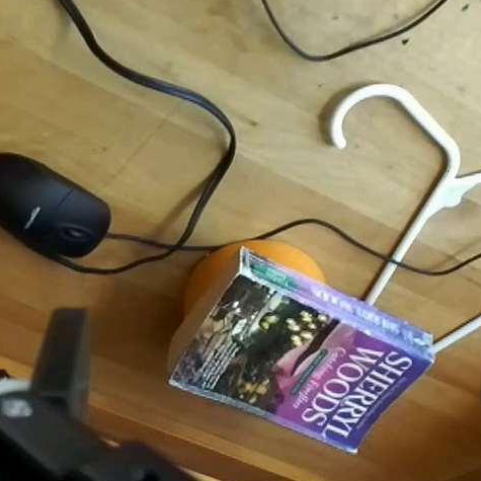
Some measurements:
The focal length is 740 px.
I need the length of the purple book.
I'd say 17.2 centimetres.
